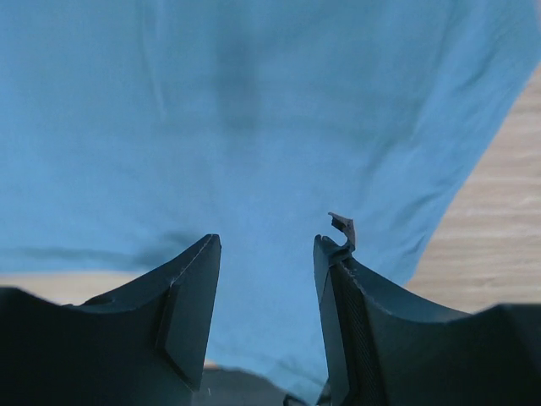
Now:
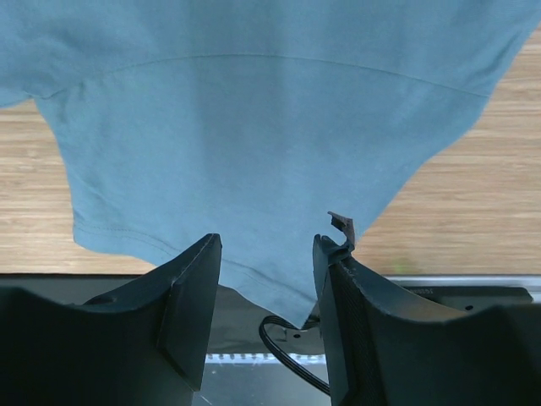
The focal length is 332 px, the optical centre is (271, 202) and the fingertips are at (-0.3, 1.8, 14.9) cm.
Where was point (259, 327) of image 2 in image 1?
[283, 401]
